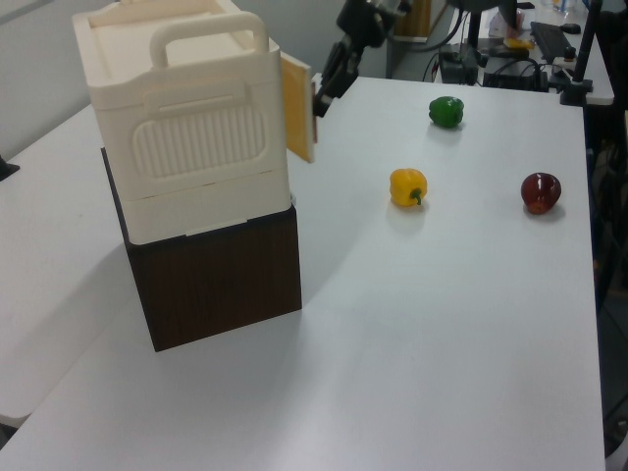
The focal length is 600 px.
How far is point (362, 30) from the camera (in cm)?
82.6
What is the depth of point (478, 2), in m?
0.714
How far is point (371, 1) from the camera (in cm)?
81.3
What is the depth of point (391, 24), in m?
0.834
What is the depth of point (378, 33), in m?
0.832
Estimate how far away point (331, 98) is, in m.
0.894
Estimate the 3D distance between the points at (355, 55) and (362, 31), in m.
0.033
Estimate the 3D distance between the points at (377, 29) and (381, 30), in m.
0.007
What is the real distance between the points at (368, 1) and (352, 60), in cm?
7.9
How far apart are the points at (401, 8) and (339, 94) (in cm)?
14.5
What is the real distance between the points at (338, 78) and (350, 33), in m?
0.062
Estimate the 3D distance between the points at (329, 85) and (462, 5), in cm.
21.7
